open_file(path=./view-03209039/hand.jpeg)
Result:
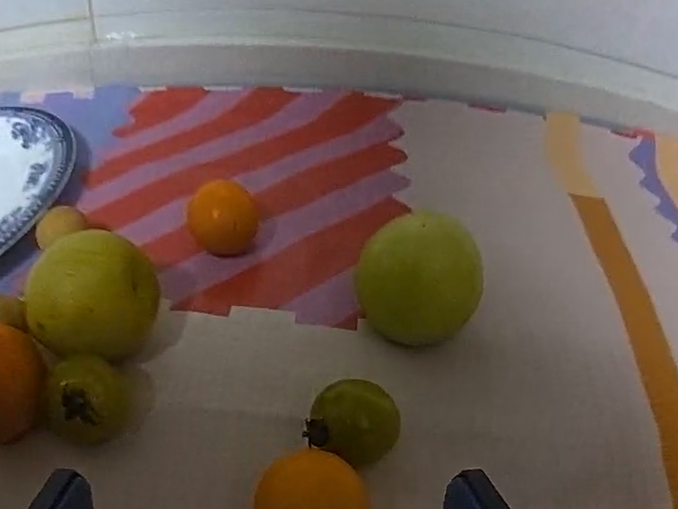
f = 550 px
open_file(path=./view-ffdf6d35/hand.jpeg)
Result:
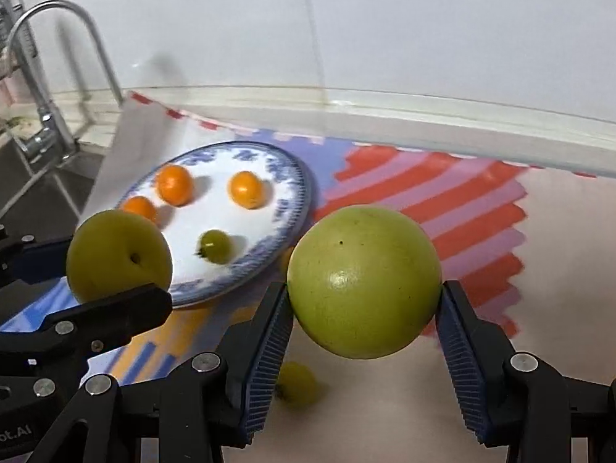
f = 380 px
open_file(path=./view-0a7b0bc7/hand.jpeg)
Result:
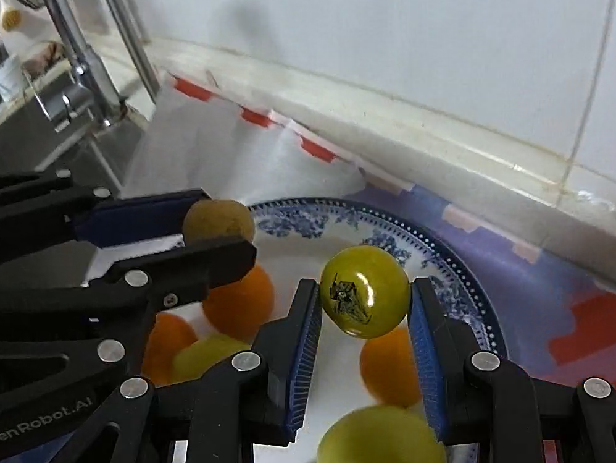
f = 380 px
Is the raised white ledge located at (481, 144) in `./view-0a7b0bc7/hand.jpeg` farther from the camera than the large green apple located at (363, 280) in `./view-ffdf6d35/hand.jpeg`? Yes.
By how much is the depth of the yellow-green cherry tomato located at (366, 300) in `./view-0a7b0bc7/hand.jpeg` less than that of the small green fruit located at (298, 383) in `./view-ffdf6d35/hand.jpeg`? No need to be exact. 0.08 meters.
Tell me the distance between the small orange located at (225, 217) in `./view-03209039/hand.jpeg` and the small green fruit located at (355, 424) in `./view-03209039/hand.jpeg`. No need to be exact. Approximately 0.11 meters.
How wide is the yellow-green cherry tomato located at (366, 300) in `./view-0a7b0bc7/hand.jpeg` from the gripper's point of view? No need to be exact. Approximately 0.03 meters.
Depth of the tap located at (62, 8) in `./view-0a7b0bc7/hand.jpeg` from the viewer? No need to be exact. Approximately 0.29 meters.
